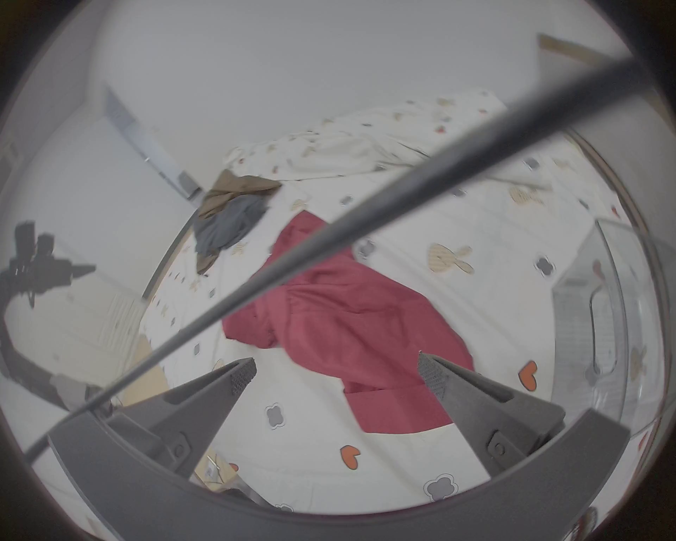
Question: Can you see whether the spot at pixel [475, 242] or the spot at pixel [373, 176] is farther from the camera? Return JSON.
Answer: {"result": "spot at pixel [373, 176]"}

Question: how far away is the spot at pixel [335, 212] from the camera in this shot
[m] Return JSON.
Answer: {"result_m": 0.472}

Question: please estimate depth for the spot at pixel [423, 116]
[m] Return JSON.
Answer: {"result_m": 0.509}

